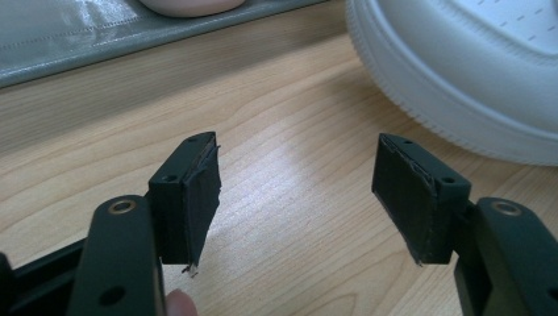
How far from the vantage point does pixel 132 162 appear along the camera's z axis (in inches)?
6.03

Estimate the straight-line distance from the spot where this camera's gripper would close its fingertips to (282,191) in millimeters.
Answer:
59

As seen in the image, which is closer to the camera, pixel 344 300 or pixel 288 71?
pixel 344 300

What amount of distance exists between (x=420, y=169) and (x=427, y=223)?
16mm

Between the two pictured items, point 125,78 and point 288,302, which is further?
point 125,78

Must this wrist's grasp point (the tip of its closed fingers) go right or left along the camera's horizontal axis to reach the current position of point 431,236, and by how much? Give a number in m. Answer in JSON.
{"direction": "right", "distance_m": 0.038}

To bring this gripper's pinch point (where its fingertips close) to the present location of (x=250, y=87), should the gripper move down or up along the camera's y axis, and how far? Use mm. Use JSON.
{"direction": "up", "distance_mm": 44}

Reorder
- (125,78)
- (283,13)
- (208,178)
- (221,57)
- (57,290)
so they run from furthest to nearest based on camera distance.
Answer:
(283,13)
(221,57)
(125,78)
(208,178)
(57,290)

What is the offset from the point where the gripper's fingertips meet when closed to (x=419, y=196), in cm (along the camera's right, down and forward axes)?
(3.6, 1.6, -2.4)

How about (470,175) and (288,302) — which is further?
(470,175)

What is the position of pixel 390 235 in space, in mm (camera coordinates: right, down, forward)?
(63, 44, 162)

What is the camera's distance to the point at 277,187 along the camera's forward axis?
0.163m

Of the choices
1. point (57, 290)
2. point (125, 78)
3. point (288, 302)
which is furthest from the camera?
point (125, 78)

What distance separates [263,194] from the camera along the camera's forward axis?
6.28 inches

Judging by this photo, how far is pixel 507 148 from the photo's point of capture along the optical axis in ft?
0.567

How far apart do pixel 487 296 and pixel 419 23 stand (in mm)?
139

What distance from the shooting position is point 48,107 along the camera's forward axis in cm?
15.9

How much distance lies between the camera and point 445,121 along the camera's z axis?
6.94 inches

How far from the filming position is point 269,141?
0.177 meters

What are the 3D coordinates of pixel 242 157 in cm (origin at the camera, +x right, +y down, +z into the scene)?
(-2.1, 0.0, 16.8)

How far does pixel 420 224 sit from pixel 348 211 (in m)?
0.081

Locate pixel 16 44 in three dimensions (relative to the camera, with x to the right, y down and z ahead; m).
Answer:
(-0.159, -0.069, 0.172)

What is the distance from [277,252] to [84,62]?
164 mm

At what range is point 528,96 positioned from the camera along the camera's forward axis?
15.0cm

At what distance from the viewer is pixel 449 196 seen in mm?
76

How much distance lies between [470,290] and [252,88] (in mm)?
163

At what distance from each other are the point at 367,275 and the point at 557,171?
7.20 inches
